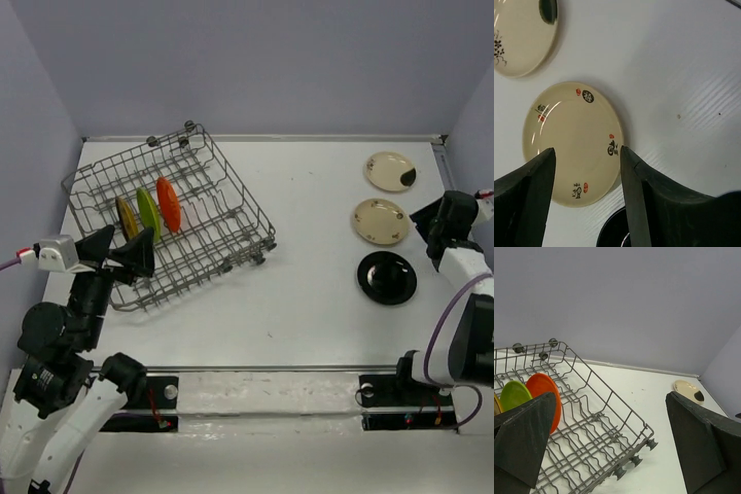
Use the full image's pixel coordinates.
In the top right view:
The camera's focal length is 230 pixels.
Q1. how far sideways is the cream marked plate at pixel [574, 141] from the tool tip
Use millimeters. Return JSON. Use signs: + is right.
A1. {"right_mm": -20}

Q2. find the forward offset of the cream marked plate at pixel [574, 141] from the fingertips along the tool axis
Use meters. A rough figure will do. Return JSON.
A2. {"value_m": 0.08}

